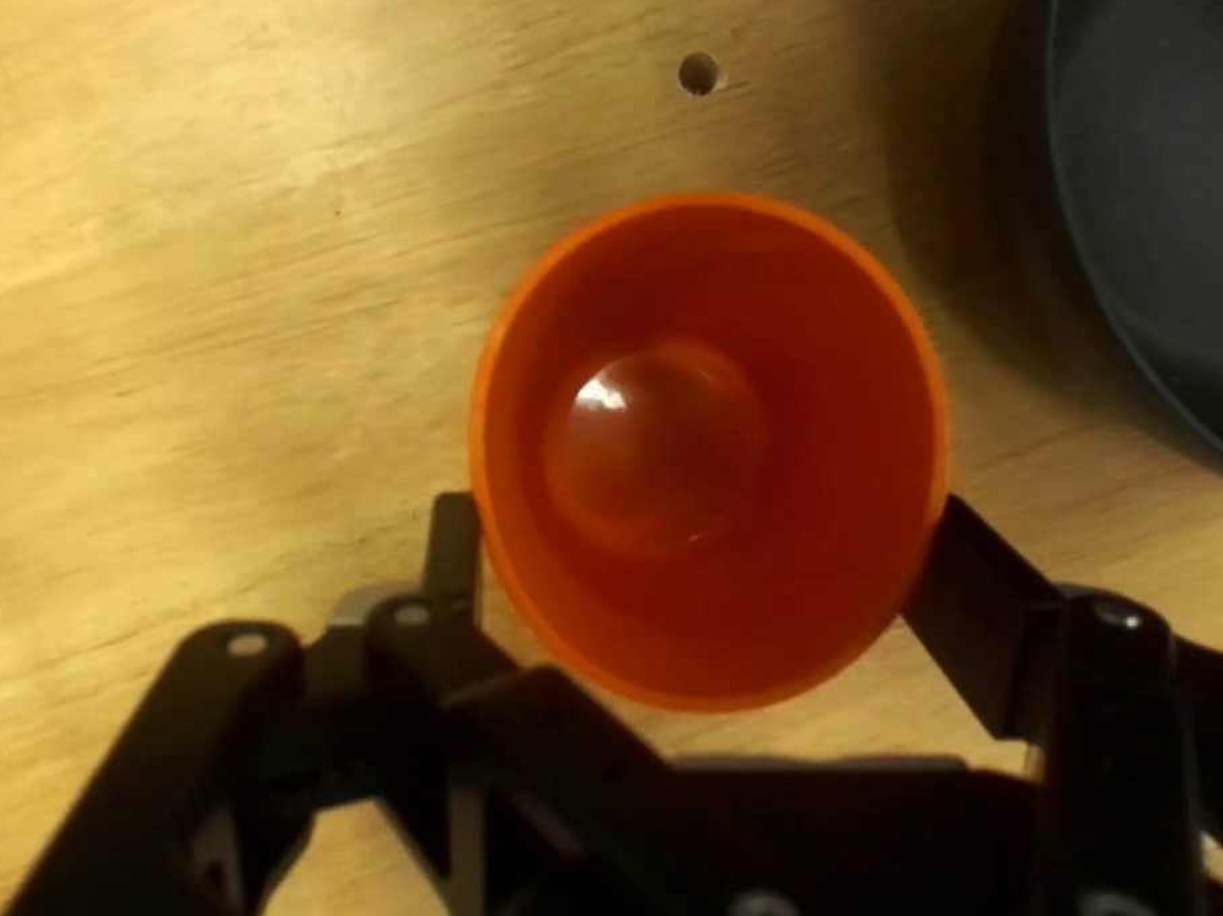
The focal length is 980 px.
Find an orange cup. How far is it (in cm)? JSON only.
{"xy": [709, 449], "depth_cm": 22.4}
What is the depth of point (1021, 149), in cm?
18.2
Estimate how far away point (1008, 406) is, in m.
0.246
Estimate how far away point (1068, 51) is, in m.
0.238
